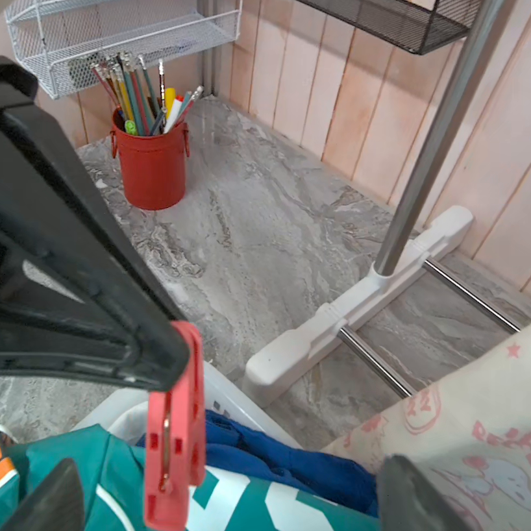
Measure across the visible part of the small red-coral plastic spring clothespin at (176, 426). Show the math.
Actual span ≈ 1.6 cm
Endpoints: (147, 426), (205, 426)
Apparent span = 205 - 147 = 58 px
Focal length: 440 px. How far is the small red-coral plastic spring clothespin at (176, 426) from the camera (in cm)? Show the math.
Distance from the camera = focal length × actual span / apparent span = 440 × 1.6 / 58 = 12.1 cm
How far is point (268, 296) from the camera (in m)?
0.539
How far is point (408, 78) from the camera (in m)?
0.599
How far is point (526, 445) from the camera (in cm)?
17.6
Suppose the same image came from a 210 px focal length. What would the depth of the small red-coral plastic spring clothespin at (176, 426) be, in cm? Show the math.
Distance from the camera = focal length × actual span / apparent span = 210 × 1.6 / 58 = 5.8 cm
